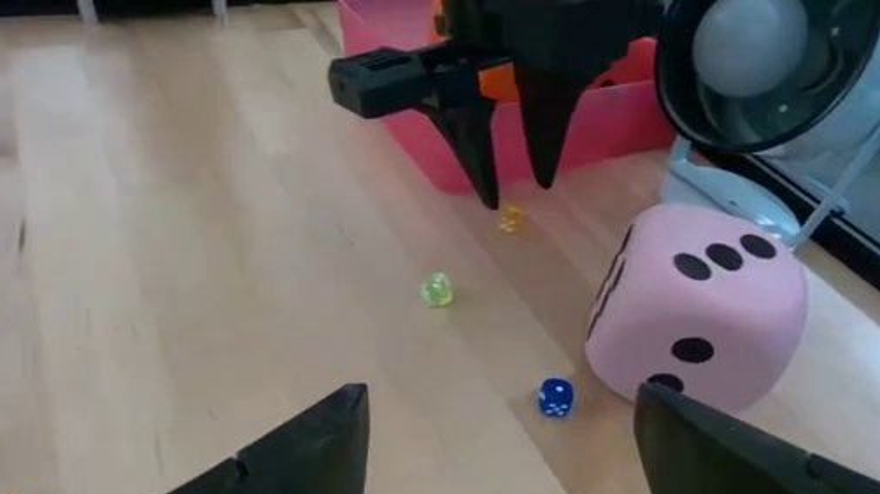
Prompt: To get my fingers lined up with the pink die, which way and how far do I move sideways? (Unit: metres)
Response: right: 0.090 m

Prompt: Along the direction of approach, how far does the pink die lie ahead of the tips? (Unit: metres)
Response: 0.127 m

